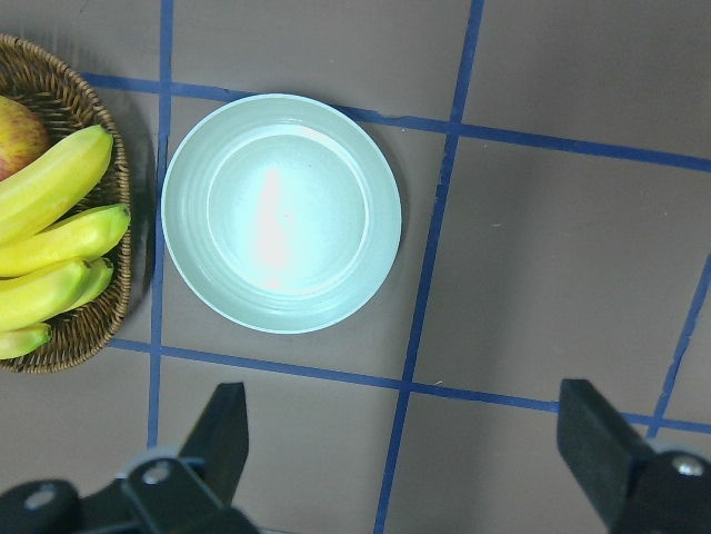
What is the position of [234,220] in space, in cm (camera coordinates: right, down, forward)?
(-11.0, -3.8, 44.4)

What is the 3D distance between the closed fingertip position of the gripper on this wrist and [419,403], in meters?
0.351

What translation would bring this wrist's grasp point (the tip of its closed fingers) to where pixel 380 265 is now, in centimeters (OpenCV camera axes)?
(0.2, -3.9, 27.8)

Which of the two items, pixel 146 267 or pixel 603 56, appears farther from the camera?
pixel 146 267

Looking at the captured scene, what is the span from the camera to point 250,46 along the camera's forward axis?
1.357 ft

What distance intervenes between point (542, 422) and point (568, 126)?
273mm

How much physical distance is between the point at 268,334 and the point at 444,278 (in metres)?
0.170

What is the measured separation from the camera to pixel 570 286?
0.456m

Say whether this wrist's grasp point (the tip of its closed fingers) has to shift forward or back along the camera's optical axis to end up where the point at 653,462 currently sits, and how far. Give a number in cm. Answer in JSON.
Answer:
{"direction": "back", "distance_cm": 5.6}

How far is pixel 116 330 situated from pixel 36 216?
0.116m

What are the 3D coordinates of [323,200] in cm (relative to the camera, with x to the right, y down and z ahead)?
(-3.4, -5.4, 43.8)

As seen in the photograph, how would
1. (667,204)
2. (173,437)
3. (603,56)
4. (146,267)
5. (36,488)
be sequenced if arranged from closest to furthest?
(36,488) < (603,56) < (667,204) < (146,267) < (173,437)

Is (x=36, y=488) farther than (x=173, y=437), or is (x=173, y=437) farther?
(x=173, y=437)

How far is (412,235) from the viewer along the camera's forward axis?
0.450 m

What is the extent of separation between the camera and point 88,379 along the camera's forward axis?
503mm

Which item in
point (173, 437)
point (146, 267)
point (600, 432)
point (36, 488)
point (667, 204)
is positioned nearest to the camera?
point (36, 488)

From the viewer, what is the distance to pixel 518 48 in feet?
1.329

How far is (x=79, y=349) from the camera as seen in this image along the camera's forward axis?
17.93 inches

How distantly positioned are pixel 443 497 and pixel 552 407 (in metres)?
0.144

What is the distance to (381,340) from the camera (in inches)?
18.84

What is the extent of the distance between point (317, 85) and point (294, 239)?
128mm

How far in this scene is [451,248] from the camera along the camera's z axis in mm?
452

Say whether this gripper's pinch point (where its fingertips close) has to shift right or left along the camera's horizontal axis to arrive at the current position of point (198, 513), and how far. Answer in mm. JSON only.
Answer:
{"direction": "left", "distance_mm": 38}

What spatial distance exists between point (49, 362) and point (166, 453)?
0.144 metres

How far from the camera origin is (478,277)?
1.502 feet

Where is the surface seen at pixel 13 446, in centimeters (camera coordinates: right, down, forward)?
(-35.8, 18.5, 52.9)
